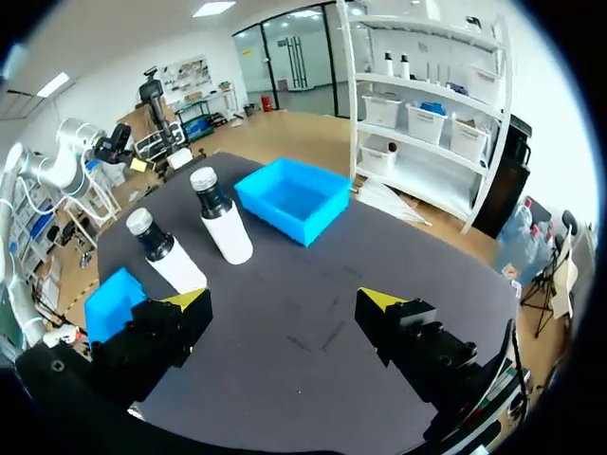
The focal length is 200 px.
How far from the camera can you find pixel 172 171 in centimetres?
220.5

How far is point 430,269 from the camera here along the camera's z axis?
31.9 centimetres

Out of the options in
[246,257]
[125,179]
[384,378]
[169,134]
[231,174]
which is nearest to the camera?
[384,378]

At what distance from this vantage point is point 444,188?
1.313 m

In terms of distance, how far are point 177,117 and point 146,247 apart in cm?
397.6

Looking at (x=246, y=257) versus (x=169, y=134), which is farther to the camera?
(x=169, y=134)

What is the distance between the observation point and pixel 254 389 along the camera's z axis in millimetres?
218

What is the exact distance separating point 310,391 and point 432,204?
1562mm

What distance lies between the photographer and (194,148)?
3.101 m

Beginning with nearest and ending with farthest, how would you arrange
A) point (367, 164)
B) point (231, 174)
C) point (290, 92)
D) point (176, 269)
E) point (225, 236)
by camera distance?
point (176, 269) < point (225, 236) < point (231, 174) < point (367, 164) < point (290, 92)

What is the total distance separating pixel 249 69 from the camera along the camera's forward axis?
362.1 cm

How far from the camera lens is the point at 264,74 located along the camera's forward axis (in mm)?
3530

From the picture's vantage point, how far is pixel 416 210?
1.361 m

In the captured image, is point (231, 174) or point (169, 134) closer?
point (231, 174)

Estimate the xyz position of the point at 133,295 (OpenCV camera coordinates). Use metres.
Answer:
(-0.303, 0.140, 0.274)

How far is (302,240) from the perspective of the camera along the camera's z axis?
0.390 metres

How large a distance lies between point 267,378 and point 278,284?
170 millimetres

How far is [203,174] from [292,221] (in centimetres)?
17.8

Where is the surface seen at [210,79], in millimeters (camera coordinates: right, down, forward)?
(-1829, -3185, 3355)

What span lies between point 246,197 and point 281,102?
427.1 centimetres

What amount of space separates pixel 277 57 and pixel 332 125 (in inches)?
79.95

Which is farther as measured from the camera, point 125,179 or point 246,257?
point 125,179

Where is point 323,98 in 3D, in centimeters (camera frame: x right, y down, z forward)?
(59.1, -232.0, 321.1)
